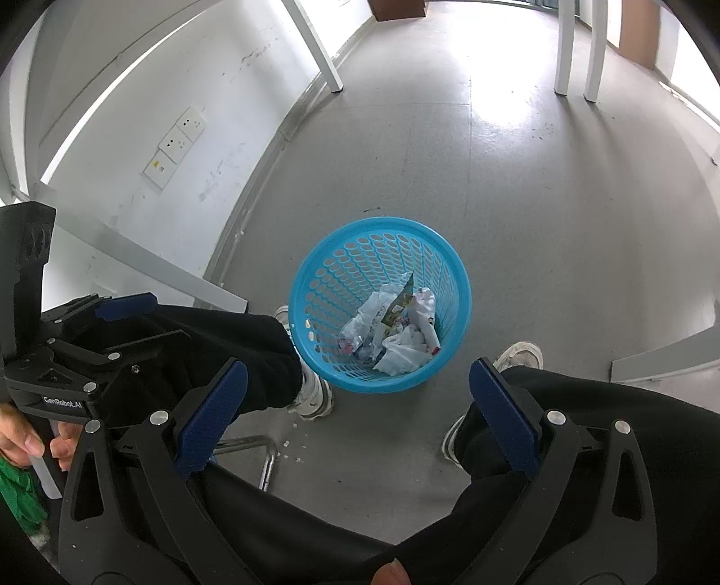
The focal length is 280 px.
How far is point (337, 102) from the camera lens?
3.235 feet

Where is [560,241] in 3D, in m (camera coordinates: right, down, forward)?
(0.485, -0.105, 0.527)

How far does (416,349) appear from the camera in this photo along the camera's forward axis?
0.47m

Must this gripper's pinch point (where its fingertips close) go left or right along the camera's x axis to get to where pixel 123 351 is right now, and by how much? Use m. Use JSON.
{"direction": "left", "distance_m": 0.112}

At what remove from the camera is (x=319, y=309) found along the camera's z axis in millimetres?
461

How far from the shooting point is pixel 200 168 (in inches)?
25.76

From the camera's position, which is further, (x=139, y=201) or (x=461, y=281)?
(x=139, y=201)

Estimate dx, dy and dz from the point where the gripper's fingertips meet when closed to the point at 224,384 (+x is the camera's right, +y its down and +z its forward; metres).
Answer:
(-0.050, 0.000, -0.040)

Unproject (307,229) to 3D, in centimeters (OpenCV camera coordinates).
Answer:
(-14.2, -15.7, 76.1)

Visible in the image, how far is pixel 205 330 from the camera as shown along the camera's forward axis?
1.149ft

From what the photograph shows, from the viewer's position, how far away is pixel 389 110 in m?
0.86

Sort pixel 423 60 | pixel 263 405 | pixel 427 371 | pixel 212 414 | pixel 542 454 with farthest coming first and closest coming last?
pixel 423 60 > pixel 263 405 > pixel 427 371 > pixel 212 414 > pixel 542 454

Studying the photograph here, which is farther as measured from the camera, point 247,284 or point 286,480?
point 247,284

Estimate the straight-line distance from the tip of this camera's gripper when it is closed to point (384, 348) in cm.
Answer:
37.7

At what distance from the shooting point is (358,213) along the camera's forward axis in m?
0.73

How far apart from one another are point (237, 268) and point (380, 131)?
647 millimetres

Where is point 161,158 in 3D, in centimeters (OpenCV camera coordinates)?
(-50.7, -32.9, 52.4)

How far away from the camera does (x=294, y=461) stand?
0.54 metres

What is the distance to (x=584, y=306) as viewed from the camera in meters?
0.46

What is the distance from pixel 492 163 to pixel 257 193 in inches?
30.07

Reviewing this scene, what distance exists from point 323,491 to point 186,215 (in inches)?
31.13

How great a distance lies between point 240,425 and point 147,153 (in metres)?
0.74

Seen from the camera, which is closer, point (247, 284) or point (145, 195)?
point (145, 195)

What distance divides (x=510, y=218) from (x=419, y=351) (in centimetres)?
40.5

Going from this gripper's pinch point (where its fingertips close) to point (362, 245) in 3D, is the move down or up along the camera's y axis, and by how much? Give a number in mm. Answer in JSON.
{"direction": "up", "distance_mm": 102}

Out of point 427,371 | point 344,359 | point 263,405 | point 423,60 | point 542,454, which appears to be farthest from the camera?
point 423,60

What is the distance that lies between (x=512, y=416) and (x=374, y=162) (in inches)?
32.33
